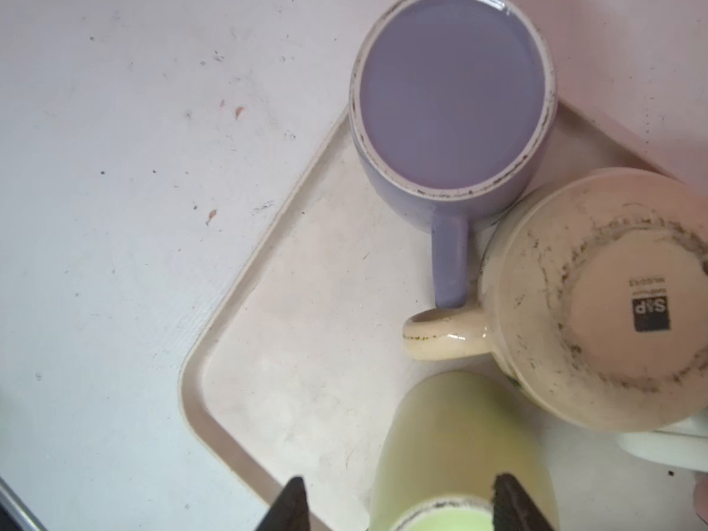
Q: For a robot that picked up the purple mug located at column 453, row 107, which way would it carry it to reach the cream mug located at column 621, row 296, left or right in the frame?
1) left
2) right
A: 2)
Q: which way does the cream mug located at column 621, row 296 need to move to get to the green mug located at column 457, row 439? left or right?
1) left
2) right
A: 1)
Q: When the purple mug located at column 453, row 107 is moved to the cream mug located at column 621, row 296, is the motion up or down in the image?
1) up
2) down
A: 2)
